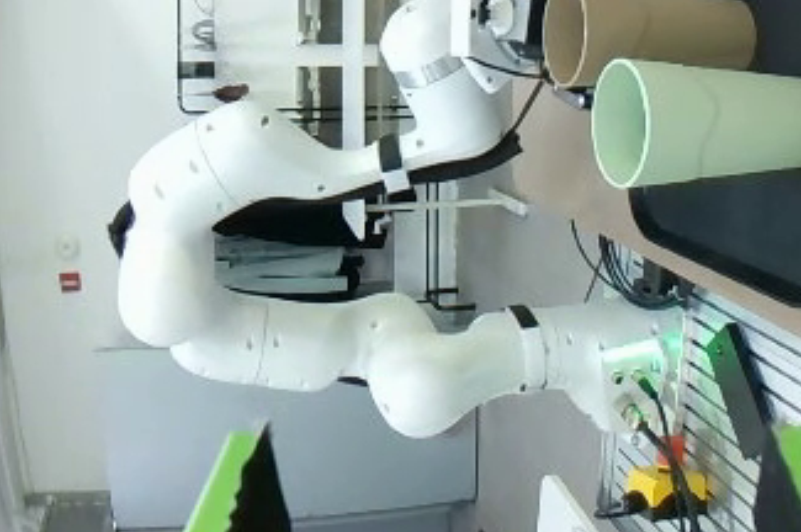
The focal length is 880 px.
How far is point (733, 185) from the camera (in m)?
0.73
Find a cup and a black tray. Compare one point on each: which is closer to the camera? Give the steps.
Cup: at (671, 121), depth ~ 55.0 cm
Black tray: at (770, 232), depth ~ 68.3 cm
Comparison: 55.0 < 68.3
Closer to the camera: cup
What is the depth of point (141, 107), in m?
4.24
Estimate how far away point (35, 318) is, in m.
4.29
